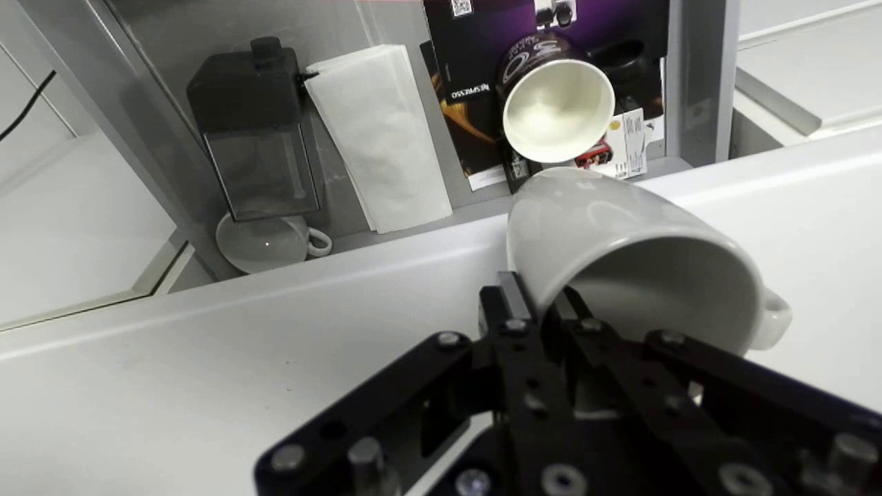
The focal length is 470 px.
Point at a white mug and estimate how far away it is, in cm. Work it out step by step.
Pixel: (264, 245)
Endpoints: (218, 243), (331, 247)
Apparent span = √((331 - 218)² + (247 - 243)²) = 113 px
True span ≈ 12.4 cm
Distance = focal length · true span / apparent span = 470 · 12.4 / 113 = 51.6 cm
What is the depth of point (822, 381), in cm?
43.0
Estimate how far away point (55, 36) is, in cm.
38.6
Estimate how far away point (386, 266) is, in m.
0.35
